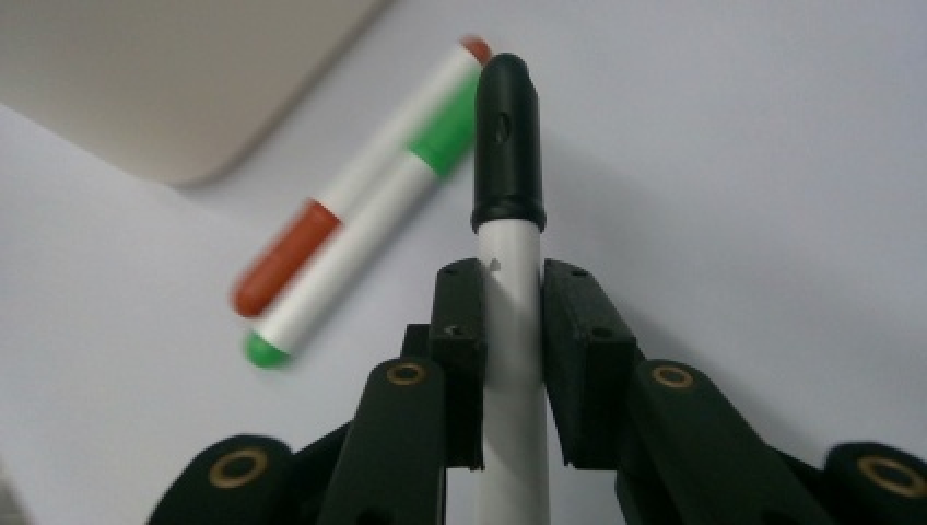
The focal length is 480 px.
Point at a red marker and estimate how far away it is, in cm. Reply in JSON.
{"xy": [287, 259], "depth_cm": 16.1}
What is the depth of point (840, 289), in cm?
13.7
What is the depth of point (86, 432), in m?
0.170
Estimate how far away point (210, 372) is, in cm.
16.8
